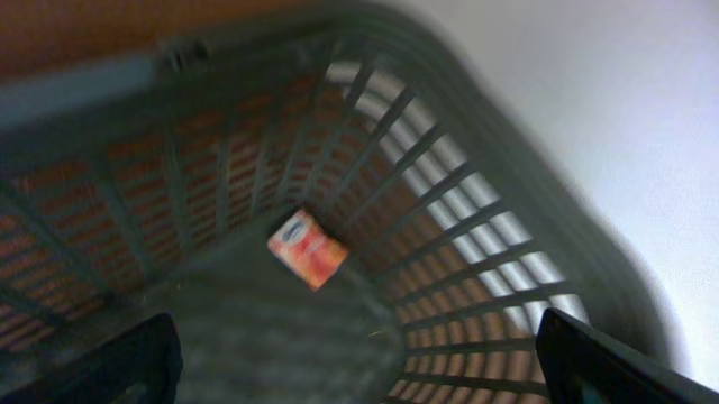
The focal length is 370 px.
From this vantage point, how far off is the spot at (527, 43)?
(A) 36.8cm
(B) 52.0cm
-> A
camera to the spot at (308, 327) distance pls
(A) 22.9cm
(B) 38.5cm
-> B
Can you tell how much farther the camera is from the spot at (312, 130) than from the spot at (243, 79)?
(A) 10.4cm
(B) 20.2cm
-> A
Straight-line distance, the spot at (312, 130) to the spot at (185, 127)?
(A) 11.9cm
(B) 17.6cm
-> A
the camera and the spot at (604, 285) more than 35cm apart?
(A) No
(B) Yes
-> A
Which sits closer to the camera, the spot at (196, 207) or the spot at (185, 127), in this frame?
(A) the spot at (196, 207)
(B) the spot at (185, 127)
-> B
